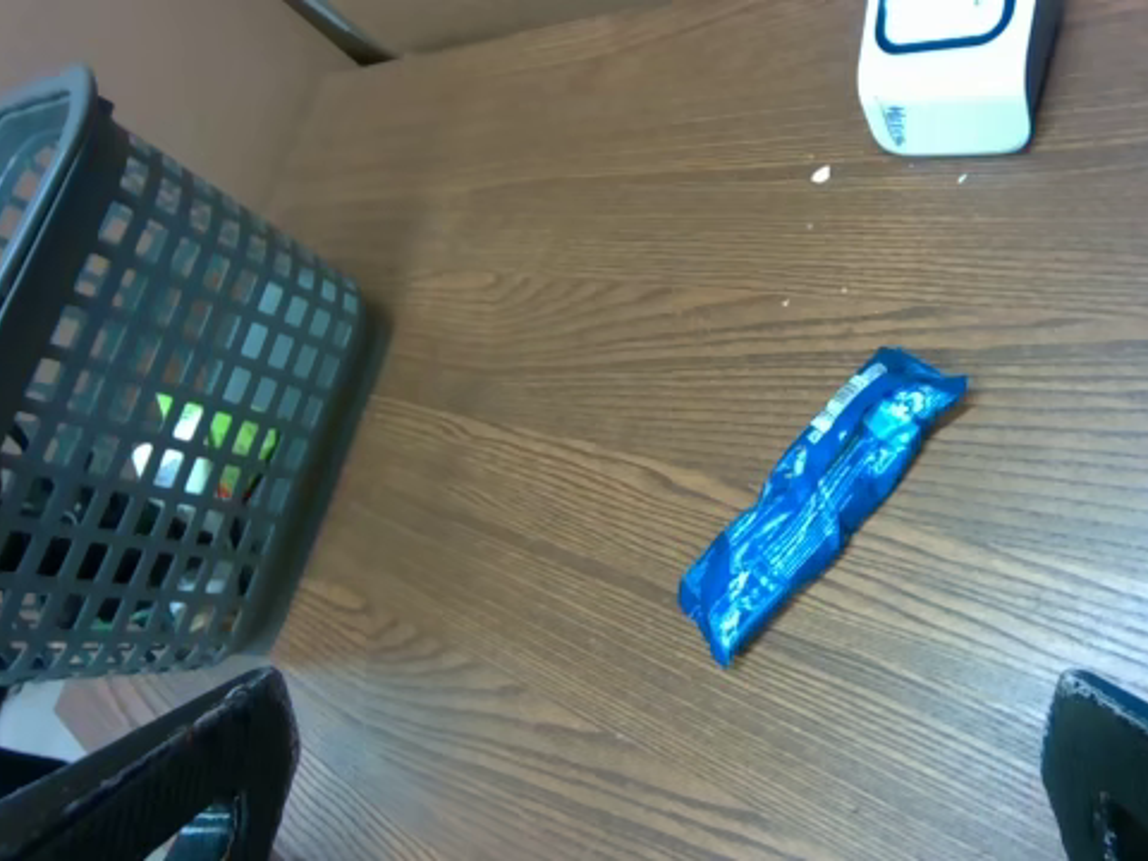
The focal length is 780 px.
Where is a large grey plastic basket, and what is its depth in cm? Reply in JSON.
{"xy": [137, 336], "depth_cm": 53.0}
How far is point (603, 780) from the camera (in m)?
0.450
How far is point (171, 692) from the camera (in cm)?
73.3
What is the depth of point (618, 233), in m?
0.585
